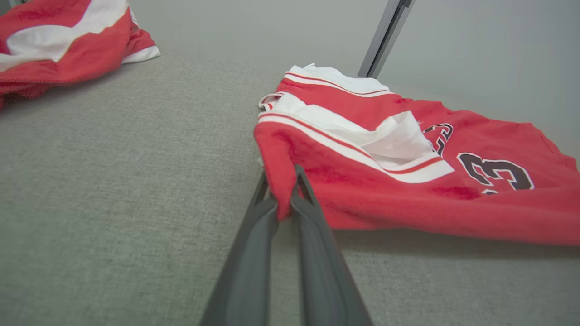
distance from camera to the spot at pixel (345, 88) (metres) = 0.279
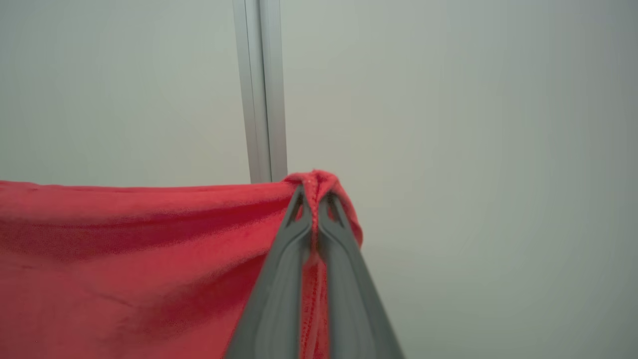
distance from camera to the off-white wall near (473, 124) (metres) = 0.363
